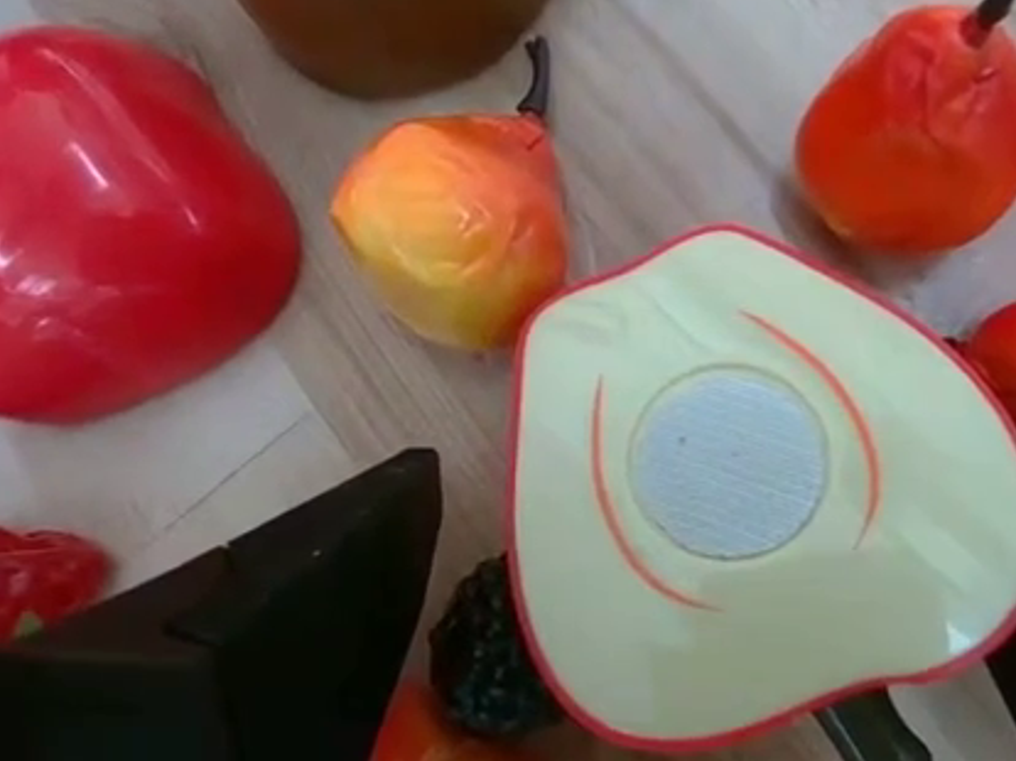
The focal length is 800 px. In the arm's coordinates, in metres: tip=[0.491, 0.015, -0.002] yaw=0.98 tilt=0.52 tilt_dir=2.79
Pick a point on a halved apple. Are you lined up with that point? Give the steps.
Halved apple: at (779, 514)
Going straight down, the gripper lands at: (694, 482)
Gap right in the picture ≈ 0.010 m
Gap up in the picture ≈ -0.002 m
Picture right, in the arm's axes = (cos(yaw), sin(yaw)) = (cos(0.98), sin(0.98)) = (0.557, 0.830)
Picture up, in the arm's axes = (-sin(yaw), cos(yaw)) = (-0.830, 0.557)
Move = gap right * picture right + gap up * picture up = 0.010 * (0.557, 0.830) + (-0.002) * (-0.830, 0.557) = (0.007, 0.007) m
Goal = tip + move = (0.491, 0.015) + (0.007, 0.007) = (0.498, 0.022) m
Distance to move = sqrt(0.007^2 + 0.007^2) = 0.010 m
Lined up (within 0.02 m)? 0.010 < 0.02, so yes
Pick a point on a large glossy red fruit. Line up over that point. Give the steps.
Large glossy red fruit: at (92, 256)
Going straight down, the gripper lands at: (694, 482)
Gap right in the picture ≈ -0.081 m
Gap up in the picture ≈ 0.030 m
Picture right, in the arm's axes = (cos(yaw), sin(yaw)) = (cos(0.98), sin(0.98)) = (0.557, 0.830)
Picture up, in the arm's axes = (-sin(yaw), cos(yaw)) = (-0.830, 0.557)
Move = gap right * picture right + gap up * picture up = -0.081 * (0.557, 0.830) + 0.030 * (-0.830, 0.557) = (-0.070, -0.051) m
Goal = tip + move = (0.491, 0.015) + (-0.070, -0.051) = (0.421, -0.036) m
Distance to move = sqrt((-0.070)^2 + (-0.051)^2) = 0.087 m
Lined up already (within 0.02 m)? 0.087 >= 0.02, so no
